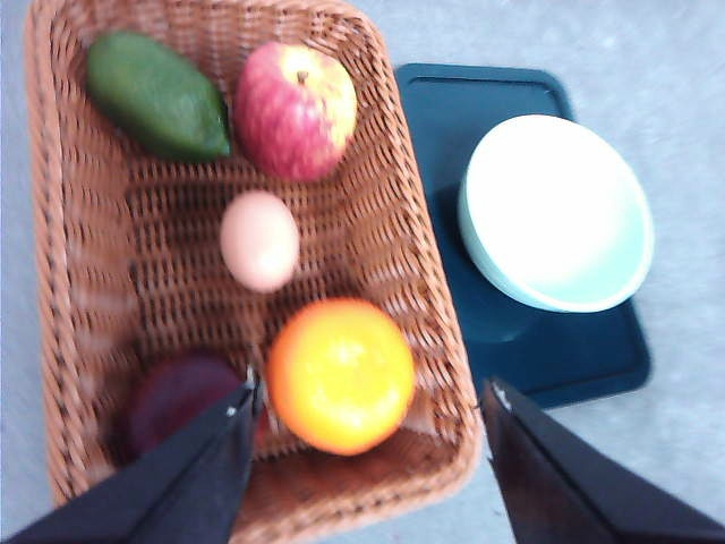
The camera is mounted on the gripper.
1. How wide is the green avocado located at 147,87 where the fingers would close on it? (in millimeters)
52 mm
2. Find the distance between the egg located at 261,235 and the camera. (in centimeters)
27.9 cm
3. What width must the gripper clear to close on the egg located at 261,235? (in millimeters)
42 mm
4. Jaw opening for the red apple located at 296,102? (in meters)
0.067 m
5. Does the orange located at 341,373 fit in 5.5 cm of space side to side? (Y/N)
N
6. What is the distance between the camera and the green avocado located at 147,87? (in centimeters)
27.0 cm
